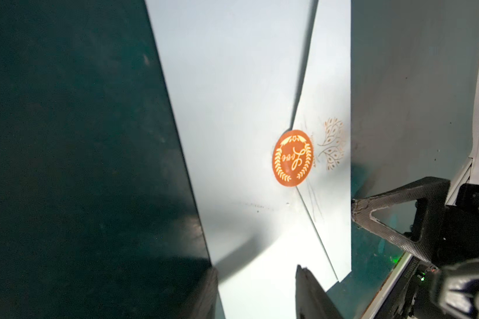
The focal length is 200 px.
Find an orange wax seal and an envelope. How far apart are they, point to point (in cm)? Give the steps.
Orange wax seal: pixel (293, 150), depth ≈ 10.9 cm
Envelope: pixel (231, 47), depth ≈ 7.9 cm
Gap across the image ≈ 4.8 cm
Depth gap = 10.9 − 7.9 = 3.0 cm
Total distance = √(gap across the image² + depth gap²) = √(4.8² + 3.0²) = 5.7 cm
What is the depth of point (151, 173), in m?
0.071
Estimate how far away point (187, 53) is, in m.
0.070
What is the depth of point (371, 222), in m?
0.159
